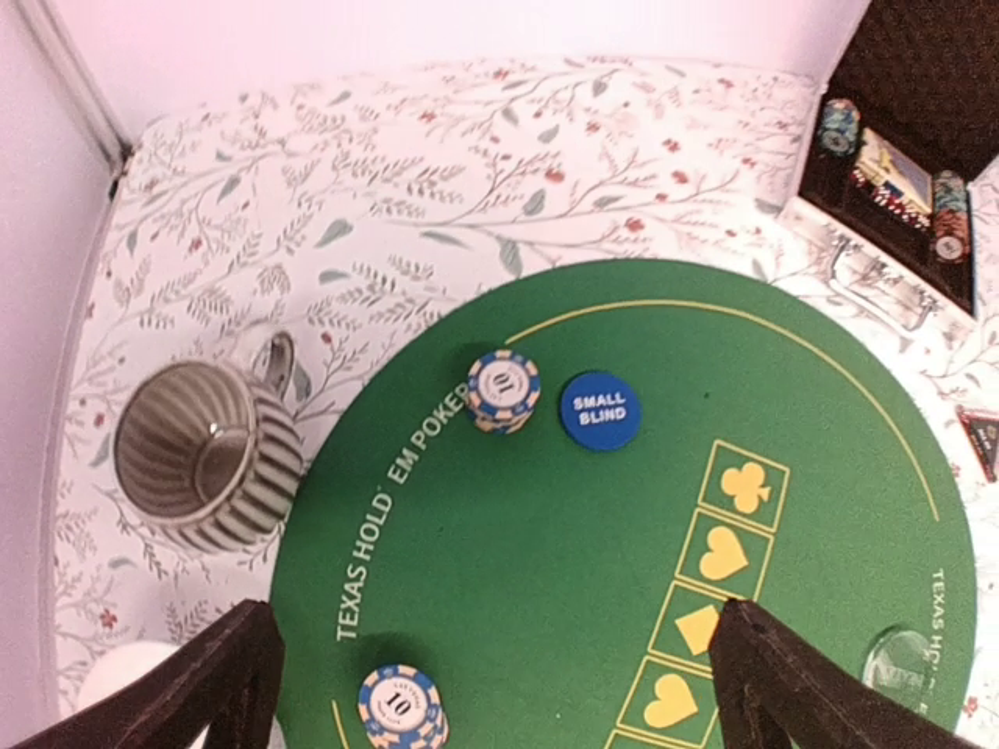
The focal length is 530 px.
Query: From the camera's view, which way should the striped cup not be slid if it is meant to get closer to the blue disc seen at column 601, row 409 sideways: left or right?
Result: Left.
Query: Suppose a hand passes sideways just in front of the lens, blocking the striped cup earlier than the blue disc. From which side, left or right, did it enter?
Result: Left.
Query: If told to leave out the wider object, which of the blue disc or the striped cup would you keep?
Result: The blue disc.
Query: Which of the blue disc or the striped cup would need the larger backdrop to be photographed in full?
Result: The striped cup.
